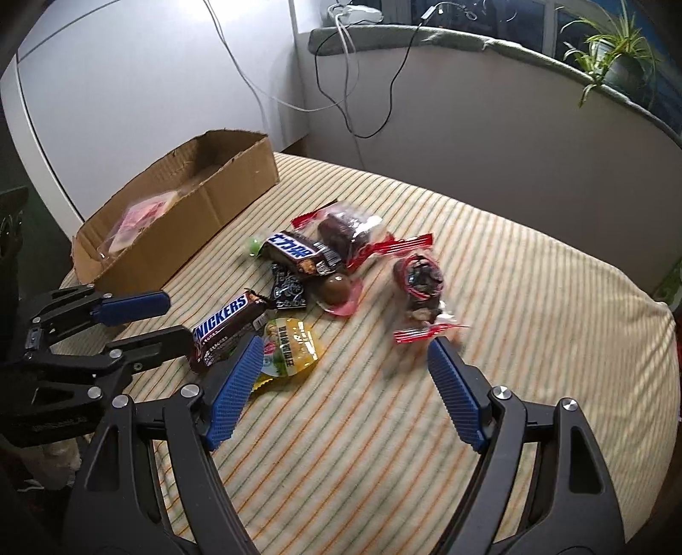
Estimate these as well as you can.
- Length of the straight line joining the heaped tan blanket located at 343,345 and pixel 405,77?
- No heaped tan blanket in this image
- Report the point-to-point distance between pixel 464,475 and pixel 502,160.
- Approx. 57.8 cm
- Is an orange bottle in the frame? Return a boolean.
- False
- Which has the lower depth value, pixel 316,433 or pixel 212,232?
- Pixel 316,433
